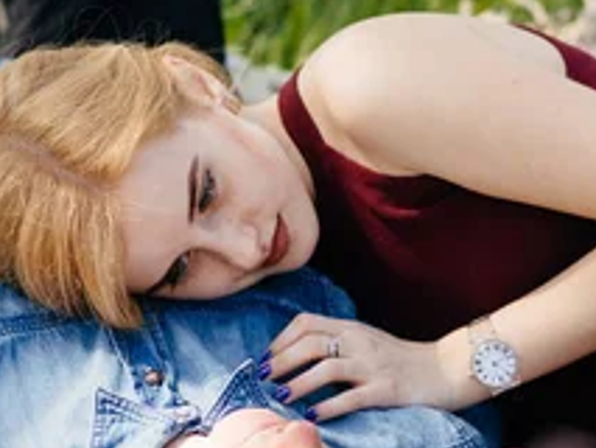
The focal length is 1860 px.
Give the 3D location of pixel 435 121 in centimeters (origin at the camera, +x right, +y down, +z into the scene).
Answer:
(18, -13, 238)

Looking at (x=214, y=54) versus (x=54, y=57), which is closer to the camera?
(x=54, y=57)

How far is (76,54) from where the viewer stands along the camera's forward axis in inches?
99.1

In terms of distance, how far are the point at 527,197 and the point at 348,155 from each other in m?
0.26

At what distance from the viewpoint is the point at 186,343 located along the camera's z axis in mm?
2454

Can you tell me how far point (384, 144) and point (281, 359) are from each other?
31 centimetres

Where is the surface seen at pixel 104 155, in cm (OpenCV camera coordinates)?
(-24, -8, 231)

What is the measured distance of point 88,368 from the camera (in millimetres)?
2435

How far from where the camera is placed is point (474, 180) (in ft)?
7.91

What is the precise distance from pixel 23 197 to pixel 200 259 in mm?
240

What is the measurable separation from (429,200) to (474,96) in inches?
7.2

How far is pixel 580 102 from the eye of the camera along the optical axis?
238 centimetres

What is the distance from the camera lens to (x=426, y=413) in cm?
242

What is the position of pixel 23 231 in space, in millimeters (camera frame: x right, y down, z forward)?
(-353, 9, 2392)

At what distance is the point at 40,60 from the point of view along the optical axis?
2.55m

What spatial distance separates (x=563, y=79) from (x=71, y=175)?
64 centimetres

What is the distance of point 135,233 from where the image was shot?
233 cm

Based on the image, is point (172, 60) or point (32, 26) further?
point (32, 26)

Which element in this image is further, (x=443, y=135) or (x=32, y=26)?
(x=32, y=26)

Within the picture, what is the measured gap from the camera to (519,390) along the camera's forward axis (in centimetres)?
261

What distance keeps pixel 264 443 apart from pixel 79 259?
0.37 metres
